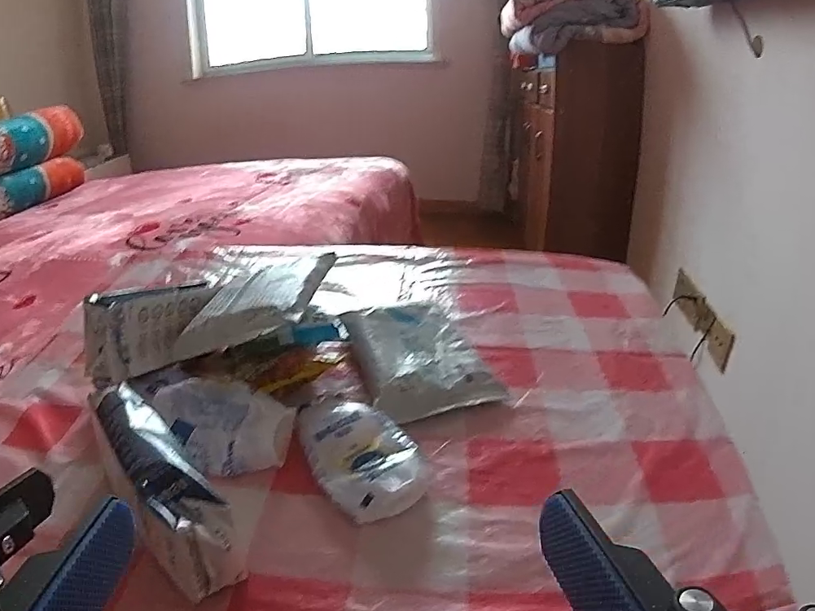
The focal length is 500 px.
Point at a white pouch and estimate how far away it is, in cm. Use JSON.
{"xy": [357, 455], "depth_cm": 27.8}
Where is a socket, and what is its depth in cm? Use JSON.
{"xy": [707, 325], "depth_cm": 88.4}
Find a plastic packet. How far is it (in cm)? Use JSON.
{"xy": [422, 362], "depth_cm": 34.6}
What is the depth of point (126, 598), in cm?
21.6
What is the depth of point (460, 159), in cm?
244.2
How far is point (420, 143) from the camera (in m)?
2.45
